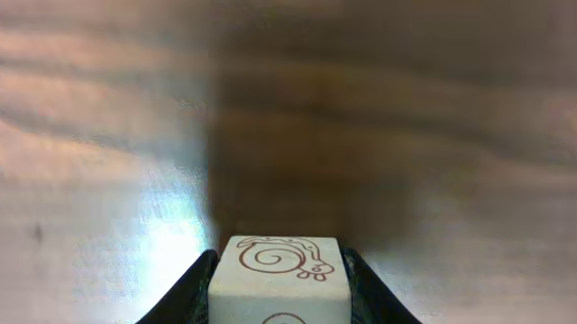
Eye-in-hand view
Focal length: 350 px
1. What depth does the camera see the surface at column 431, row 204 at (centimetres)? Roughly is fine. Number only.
10
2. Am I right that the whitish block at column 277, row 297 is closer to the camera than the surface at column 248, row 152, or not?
yes
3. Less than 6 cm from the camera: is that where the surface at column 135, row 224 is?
no
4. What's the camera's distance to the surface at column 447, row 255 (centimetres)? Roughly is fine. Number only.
10
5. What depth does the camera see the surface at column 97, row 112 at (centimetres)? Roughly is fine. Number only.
9
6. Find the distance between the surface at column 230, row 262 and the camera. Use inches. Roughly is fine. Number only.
3
